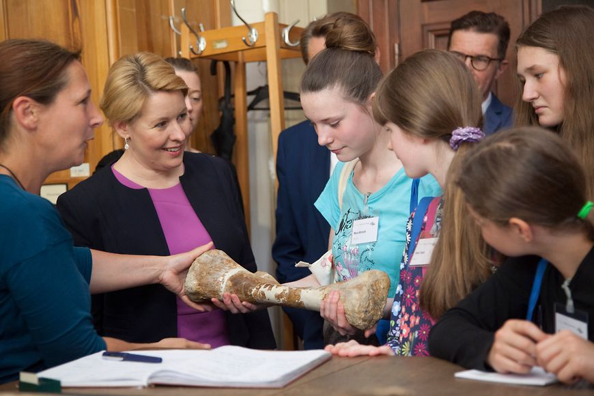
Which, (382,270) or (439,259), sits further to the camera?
(382,270)

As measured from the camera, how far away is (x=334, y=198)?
7.95ft

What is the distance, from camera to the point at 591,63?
2086mm

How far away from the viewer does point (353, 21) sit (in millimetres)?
2465

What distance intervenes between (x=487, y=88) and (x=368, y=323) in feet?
5.75

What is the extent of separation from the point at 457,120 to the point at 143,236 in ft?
3.46

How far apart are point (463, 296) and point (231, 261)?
0.77 metres

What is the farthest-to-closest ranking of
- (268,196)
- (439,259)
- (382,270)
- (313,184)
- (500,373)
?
(268,196) > (313,184) > (382,270) > (439,259) > (500,373)

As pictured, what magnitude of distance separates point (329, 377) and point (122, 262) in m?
0.96

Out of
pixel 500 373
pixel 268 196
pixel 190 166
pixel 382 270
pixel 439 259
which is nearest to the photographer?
pixel 500 373

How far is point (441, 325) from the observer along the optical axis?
1513mm

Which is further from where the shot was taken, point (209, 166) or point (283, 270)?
point (283, 270)

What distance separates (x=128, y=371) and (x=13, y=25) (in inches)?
105

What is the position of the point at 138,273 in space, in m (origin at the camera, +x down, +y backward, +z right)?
(0.22, -2.15, -0.46)

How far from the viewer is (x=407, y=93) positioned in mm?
1787

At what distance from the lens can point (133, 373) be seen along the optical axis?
1.37 meters

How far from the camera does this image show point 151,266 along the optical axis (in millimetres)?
2164

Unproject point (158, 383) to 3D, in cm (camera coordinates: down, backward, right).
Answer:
(34, -134, -25)

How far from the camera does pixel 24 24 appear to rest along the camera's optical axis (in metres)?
3.56

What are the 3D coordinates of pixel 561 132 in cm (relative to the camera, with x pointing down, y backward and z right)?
(-18, -209, 74)

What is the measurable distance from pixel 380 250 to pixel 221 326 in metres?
0.60

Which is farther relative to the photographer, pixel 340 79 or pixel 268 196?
pixel 268 196

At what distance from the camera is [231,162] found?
3820 millimetres
